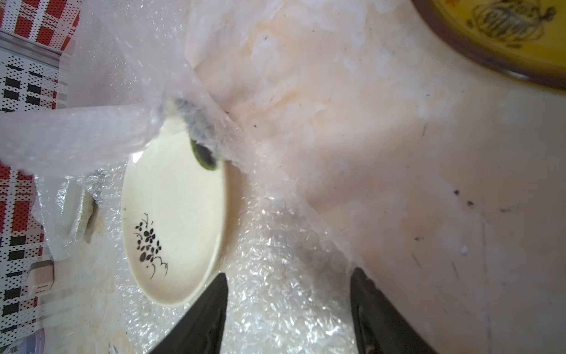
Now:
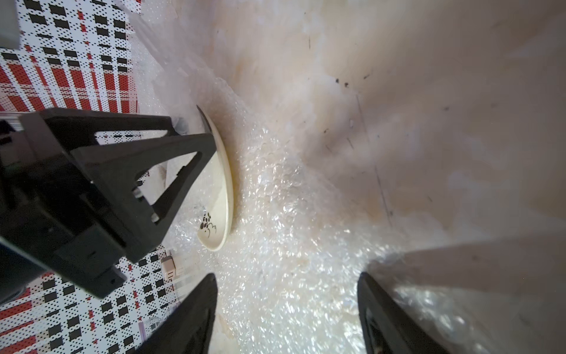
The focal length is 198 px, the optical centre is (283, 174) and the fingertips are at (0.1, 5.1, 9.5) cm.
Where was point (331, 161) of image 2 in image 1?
[415, 276]
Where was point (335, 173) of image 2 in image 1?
[417, 293]
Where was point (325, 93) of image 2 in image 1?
[432, 196]
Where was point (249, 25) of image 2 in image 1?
[327, 60]
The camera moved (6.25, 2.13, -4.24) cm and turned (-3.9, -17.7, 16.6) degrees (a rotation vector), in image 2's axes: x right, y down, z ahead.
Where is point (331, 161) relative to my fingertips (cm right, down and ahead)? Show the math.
Same point in image 1: (415, 276)
Lens distortion: small
With the camera's turn undone = (415, 276) rotated by (3.9, 17.7, -16.6) degrees = (557, 227)
Parallax in x = 557 - 331 = 226 px
Pixels from centre = 557 - 283 = 274 px
Depth = (focal length * move right - pixels from centre * move ahead) / parallax = (198 * 6.25 - 274 * (-4.24)) / 226 = (1237.5 - (-1161.76)) / 226 = 2399.26 / 226 = 10.6 cm
Right of the camera = (x - centre x) * depth / focal length = (331 - 283) * 10.6 / 198 = 2.6 cm
Down from the camera = (y - centre y) * depth / focal length = (161 - 174) * 10.6 / 198 = -0.7 cm
Offset = (right, down, depth) - fingertips = (2.6, -0.7, 10.6) - (0.1, 5.1, 9.5) = (2.5, -5.8, 1.1) cm
Between the fingers? no
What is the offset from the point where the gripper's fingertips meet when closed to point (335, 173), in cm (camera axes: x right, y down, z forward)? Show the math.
Same point in image 1: (417, 293)
Lens distortion: small
With the camera's turn undone = (417, 293) rotated by (3.9, 17.7, -16.6) degrees = (567, 248)
Parallax in x = 567 - 335 = 232 px
Pixels from centre = 567 - 283 = 284 px
Depth = (focal length * move right - pixels from centre * move ahead) / parallax = (198 * 6.25 - 284 * (-4.24)) / 232 = (1237.5 - (-1204.16)) / 232 = 2441.66 / 232 = 10.5 cm
Right of the camera = (x - centre x) * depth / focal length = (335 - 283) * 10.5 / 198 = 2.8 cm
Down from the camera = (y - centre y) * depth / focal length = (173 - 174) * 10.5 / 198 = -0.1 cm
Offset = (right, down, depth) - fingertips = (2.8, -0.1, 10.5) - (0.1, 5.1, 9.5) = (2.7, -5.2, 1.0) cm
Between the fingers? no
